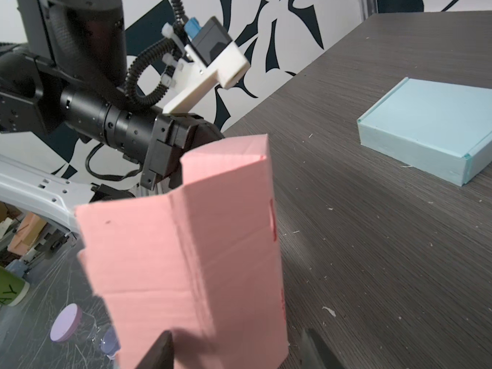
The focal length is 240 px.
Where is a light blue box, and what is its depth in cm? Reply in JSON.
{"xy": [442, 127], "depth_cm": 29.2}
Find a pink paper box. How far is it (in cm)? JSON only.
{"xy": [182, 255], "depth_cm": 8.2}
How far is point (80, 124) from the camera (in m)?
0.24
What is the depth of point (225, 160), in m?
0.11
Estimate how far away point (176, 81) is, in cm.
23.7
